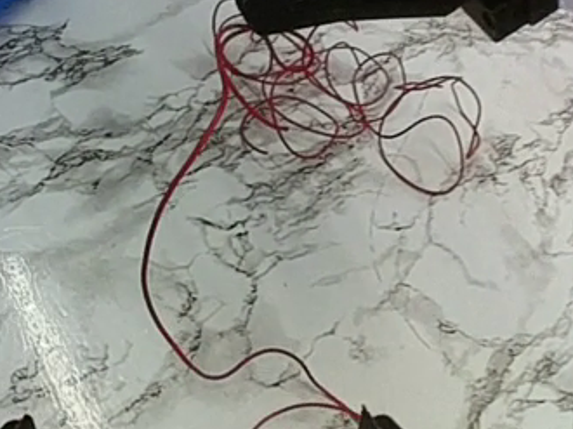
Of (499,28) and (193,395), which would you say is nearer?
(499,28)

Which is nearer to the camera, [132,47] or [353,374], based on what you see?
[353,374]

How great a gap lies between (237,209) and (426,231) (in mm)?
124

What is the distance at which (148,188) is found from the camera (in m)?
0.318

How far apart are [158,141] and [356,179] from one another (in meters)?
0.127

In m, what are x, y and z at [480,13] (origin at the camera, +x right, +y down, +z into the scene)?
(0.071, -0.069, 0.195)

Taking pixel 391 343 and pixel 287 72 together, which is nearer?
pixel 391 343

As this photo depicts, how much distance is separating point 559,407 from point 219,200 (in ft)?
0.807

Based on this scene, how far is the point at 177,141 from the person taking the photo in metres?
0.342

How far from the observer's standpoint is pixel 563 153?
1.540 feet

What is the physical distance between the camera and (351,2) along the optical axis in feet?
0.667

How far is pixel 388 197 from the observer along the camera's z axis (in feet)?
1.225

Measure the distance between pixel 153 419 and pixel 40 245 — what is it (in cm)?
10.4

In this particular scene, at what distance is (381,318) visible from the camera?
0.323 m

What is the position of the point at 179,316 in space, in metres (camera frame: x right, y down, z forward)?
(-0.052, 0.051, 0.285)

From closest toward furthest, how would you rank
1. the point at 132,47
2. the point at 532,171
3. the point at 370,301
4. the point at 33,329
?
the point at 33,329 → the point at 370,301 → the point at 132,47 → the point at 532,171

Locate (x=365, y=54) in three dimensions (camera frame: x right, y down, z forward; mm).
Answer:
(64, -124, 448)

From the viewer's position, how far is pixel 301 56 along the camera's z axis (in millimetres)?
422

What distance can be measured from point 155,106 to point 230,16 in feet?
0.380

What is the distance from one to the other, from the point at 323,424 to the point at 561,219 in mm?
257

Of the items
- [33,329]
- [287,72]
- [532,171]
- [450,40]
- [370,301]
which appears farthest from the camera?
[450,40]

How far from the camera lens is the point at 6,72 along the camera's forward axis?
1.072 feet

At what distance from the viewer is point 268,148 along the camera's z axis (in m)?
0.362
